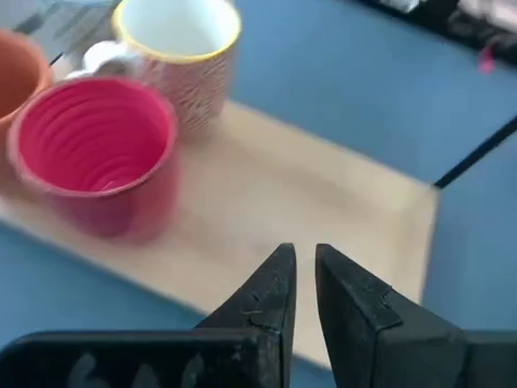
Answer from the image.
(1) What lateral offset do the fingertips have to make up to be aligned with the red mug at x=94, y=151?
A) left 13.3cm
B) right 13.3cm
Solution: A
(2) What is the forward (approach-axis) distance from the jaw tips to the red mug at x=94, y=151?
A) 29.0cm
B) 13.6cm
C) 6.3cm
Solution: B
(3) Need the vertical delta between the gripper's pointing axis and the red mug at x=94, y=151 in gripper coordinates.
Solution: Up 0.4cm
